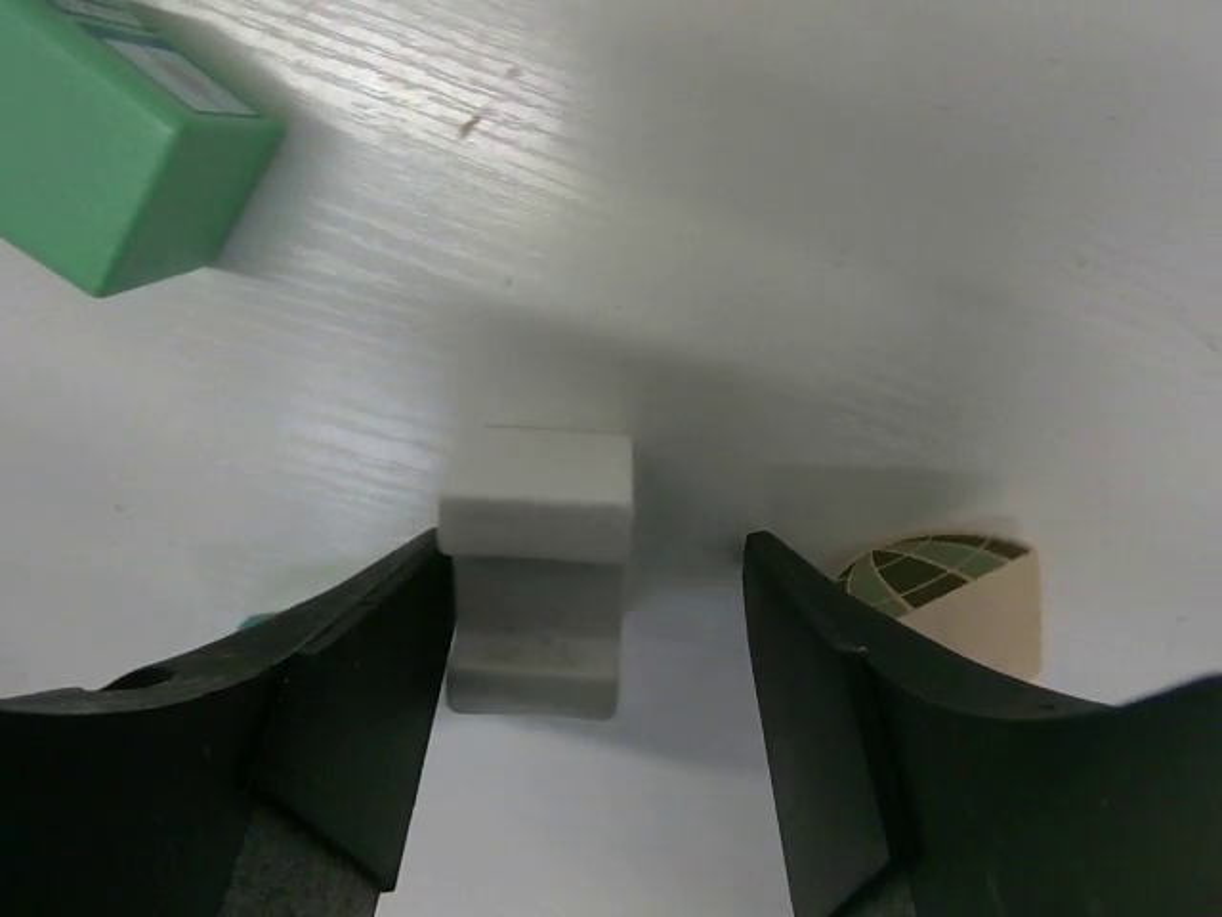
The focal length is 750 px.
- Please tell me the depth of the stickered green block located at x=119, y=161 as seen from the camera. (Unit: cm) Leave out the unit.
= 9.5
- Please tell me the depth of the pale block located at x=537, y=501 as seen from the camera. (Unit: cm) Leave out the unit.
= 11.6
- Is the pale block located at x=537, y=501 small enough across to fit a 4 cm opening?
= Yes.
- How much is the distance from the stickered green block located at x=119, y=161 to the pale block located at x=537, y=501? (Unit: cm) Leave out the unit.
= 7.1
